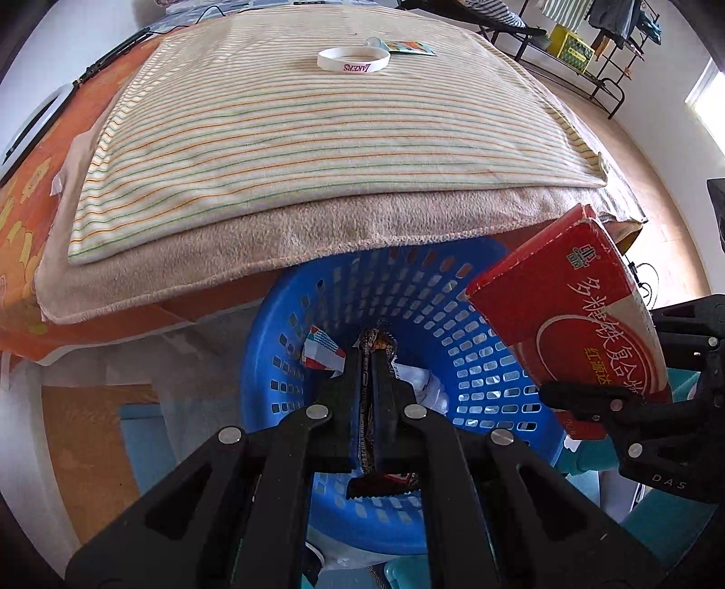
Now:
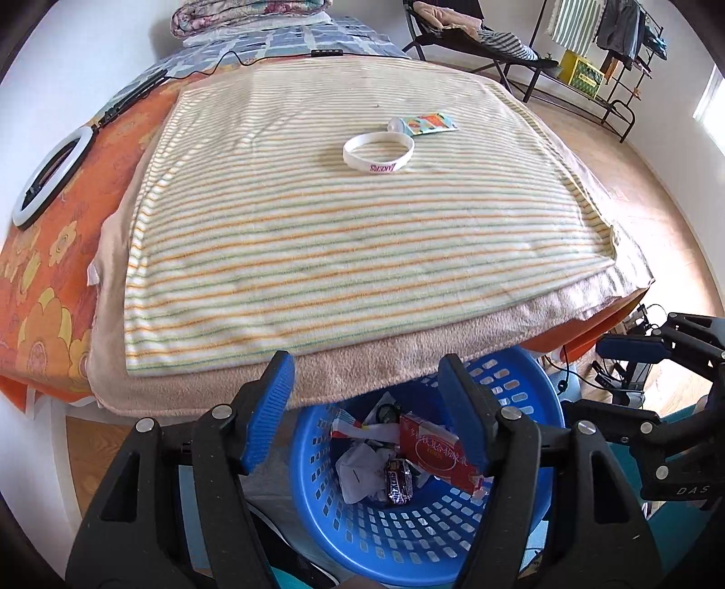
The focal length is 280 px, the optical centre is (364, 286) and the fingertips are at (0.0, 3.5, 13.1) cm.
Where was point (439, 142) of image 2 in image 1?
[417, 60]
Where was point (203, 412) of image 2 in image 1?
[139, 302]
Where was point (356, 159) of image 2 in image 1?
[329, 60]
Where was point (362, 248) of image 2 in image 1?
[331, 124]
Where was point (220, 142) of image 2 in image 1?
[197, 63]
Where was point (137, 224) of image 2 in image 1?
[106, 130]
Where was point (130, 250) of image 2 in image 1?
[95, 152]
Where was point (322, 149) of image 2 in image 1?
[296, 59]
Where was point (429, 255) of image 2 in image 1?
[404, 132]
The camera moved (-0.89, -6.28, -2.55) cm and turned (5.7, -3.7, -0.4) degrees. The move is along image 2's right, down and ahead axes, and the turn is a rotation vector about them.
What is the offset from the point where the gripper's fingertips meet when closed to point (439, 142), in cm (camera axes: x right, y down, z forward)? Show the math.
In image 1: (417, 60)
Lens distortion: too large to triangulate
Estimated depth ≈ 26.9 cm
Right of the camera ≈ 8.2 cm
Down from the camera ≈ -15.6 cm
From the fingertips = (right, down, depth) - fingertips = (8.2, -15.6, 26.9) - (0.0, 3.5, 13.1) = (8.2, -19.1, 13.8) cm
If I closed now, would that point be between the fingertips? no
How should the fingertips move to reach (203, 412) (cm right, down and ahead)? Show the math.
In image 1: (139, 302)
Lens distortion: too large to triangulate
Estimated depth ≈ 14.3 cm
Right of the camera ≈ -10.2 cm
Down from the camera ≈ 8.0 cm
From the fingertips = (right, down, depth) - fingertips = (-10.2, 8.0, 14.3) - (0.0, 3.5, 13.1) = (-10.2, 4.5, 1.2) cm
If I closed now, would that point be between the fingertips? no
